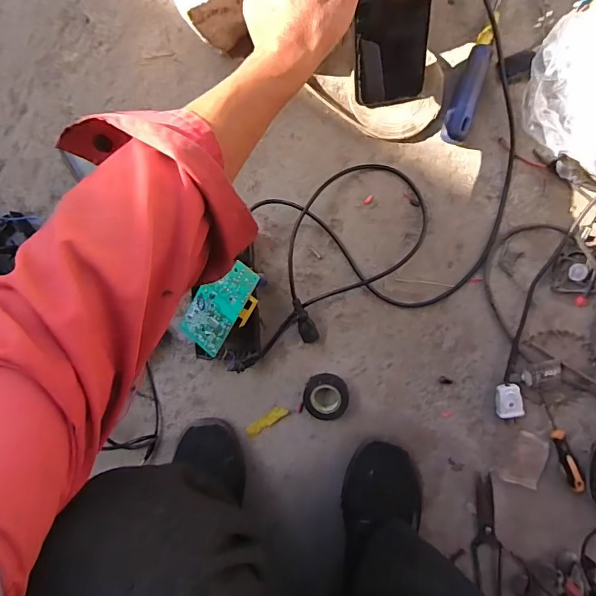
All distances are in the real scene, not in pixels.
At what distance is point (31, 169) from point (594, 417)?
2.756 feet

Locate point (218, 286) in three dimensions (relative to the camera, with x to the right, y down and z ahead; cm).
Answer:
(-9.8, -1.5, 53.2)

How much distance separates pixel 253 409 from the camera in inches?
23.76

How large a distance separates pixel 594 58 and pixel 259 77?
37.3 cm

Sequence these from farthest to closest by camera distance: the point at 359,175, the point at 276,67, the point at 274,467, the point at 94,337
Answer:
the point at 274,467, the point at 359,175, the point at 276,67, the point at 94,337

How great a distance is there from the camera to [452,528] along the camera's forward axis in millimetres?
598

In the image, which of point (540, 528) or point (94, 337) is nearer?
point (94, 337)

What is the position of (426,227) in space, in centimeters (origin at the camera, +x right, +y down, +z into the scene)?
(16.4, -9.0, 54.6)

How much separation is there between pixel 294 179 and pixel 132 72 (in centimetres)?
25.0

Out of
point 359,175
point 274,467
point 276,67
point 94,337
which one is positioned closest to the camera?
point 94,337

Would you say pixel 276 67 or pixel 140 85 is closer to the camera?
pixel 276 67

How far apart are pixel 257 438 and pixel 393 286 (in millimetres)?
285

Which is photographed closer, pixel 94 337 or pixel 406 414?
pixel 94 337

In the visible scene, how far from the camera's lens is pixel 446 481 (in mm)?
592

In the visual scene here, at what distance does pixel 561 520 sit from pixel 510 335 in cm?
26.4

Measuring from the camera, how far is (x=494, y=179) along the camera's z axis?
1.748 ft

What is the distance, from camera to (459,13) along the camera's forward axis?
0.501m

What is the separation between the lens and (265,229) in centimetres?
56.5

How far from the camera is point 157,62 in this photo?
54.9 centimetres

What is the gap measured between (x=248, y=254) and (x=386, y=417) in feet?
0.949

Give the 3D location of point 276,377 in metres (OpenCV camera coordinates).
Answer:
(-0.030, 0.111, 0.593)

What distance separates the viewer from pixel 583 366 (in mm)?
567

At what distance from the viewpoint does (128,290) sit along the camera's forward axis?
25.7 centimetres
